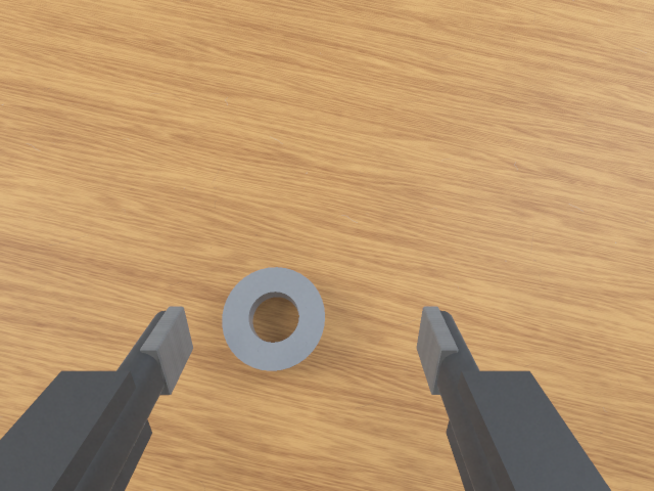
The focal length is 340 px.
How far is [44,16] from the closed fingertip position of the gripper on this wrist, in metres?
0.38

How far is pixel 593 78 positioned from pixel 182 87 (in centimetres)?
38.5

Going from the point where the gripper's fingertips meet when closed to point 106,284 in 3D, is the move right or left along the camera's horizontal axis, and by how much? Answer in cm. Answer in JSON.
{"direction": "left", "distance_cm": 14.2}

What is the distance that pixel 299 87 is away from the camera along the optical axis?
0.987ft

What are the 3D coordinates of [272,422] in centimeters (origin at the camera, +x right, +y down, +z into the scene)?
(-3.4, 11.2, 21.4)

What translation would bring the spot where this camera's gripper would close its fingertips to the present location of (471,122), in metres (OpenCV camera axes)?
(0.139, -0.147, 0.146)

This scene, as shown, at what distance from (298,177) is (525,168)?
19.3 centimetres

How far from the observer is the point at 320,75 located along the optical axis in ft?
1.01

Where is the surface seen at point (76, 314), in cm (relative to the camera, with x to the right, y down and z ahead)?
(-16.8, 4.6, 22.7)

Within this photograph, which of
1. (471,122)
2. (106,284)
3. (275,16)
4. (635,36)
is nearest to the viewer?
(106,284)

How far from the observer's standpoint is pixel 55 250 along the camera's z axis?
0.24 meters

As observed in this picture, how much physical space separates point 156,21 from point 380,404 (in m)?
0.38

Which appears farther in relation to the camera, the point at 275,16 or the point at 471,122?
the point at 275,16

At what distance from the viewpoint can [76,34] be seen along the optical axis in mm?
304

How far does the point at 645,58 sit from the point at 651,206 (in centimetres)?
17.1

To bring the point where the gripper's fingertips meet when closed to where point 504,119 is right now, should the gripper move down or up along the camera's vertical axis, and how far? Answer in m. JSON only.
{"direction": "up", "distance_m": 0.151}

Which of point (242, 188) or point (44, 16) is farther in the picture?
point (44, 16)

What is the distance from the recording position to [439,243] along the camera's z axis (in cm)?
26.1

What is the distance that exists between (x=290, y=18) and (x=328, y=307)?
0.28m

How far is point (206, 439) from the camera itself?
0.684 feet

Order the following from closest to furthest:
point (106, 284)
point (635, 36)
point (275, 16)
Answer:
point (106, 284) < point (275, 16) < point (635, 36)

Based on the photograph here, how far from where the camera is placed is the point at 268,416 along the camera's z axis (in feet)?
0.70

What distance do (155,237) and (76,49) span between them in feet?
0.65

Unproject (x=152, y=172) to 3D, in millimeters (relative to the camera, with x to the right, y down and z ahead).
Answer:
(-136, -57, 265)

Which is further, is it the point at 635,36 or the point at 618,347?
the point at 635,36

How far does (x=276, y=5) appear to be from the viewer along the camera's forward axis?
1.088ft

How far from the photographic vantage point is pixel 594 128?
30.7 centimetres
